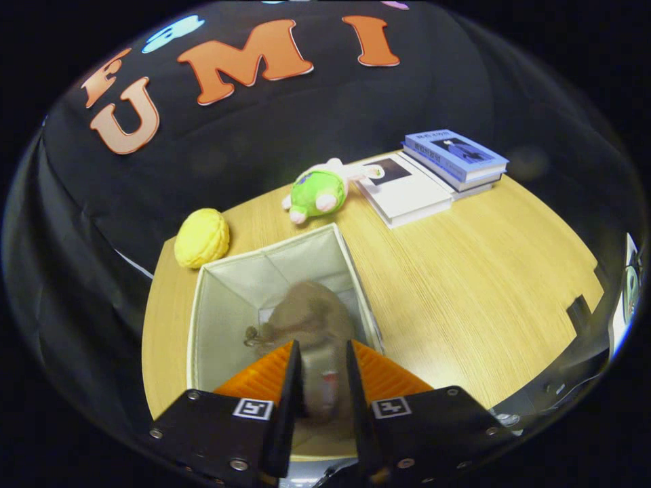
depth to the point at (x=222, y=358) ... 21.6 cm
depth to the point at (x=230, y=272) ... 27.1 cm
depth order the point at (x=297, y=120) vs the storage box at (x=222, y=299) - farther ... the point at (x=297, y=120)
